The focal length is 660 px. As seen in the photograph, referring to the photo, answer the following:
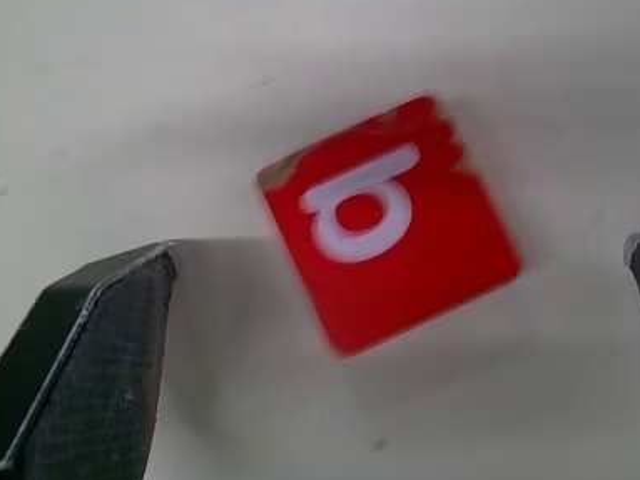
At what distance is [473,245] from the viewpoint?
0.10m

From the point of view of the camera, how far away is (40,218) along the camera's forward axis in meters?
0.11

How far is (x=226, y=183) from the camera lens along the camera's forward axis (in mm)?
111

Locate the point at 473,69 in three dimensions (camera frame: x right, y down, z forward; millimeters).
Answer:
(27, -29, 112)

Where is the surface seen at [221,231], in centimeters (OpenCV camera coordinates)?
(-1.6, -0.1, 11.0)

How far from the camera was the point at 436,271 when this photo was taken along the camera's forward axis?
0.10 m

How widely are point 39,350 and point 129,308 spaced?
0.59 inches

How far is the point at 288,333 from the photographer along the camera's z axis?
0.353ft

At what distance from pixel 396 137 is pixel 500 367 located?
0.04 metres

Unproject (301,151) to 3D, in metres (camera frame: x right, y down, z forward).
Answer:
(-0.003, -0.014, 0.105)

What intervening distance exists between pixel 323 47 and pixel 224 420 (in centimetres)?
6.4

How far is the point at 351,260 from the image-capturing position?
99 mm

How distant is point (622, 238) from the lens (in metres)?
0.11

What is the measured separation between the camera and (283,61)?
113 mm

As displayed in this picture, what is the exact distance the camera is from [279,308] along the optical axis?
4.26 inches

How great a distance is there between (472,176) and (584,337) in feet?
0.10

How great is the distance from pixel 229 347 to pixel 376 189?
0.114 feet
